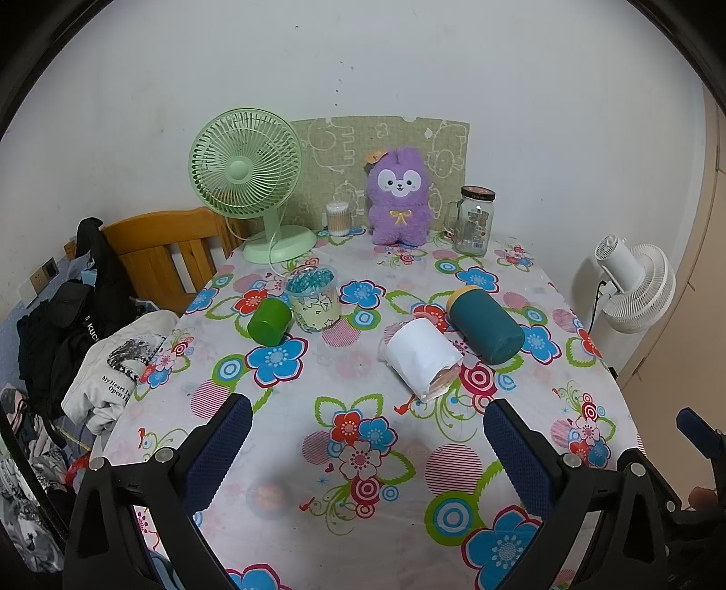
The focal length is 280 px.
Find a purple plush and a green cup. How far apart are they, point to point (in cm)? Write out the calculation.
Purple plush: at (399, 216), depth: about 55.1 cm
Green cup: at (268, 324), depth: about 34.1 cm
Difference in the image plane: about 29.2 cm
Depth difference = 55.1 - 34.1 = 21.0 cm
Straight-line distance = sqrt(difference in the image plane^2 + depth difference^2) = sqrt(29.2^2 + 21.0^2) = 36.0 cm
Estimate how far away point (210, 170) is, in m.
0.388
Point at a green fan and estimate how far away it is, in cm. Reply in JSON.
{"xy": [245, 158], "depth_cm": 38.0}
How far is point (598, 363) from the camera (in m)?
0.312
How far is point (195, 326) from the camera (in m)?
0.406
